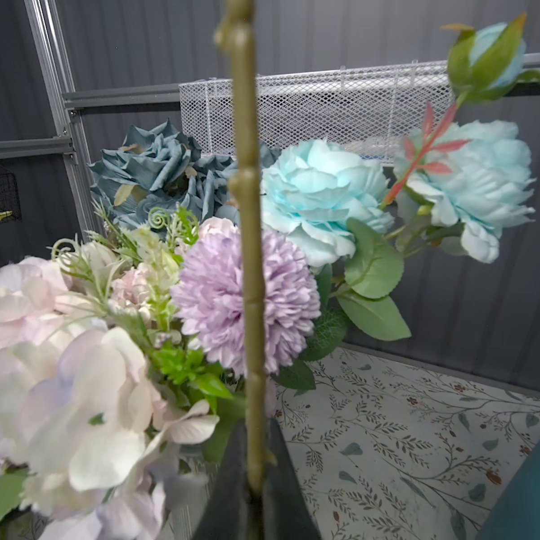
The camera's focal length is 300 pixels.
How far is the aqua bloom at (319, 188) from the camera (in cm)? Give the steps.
Actual size ~ 6.3 cm
Edges: (303, 142), (344, 255)
Apparent size = sqrt((344 - 303)**2 + (255 - 142)**2) = 120 px
Distance from the camera = focal length * actual size / apparent size = 300 * 6.3 / 120 = 15.8 cm
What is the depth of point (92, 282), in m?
0.15
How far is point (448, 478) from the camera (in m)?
0.39
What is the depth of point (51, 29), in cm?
64.6
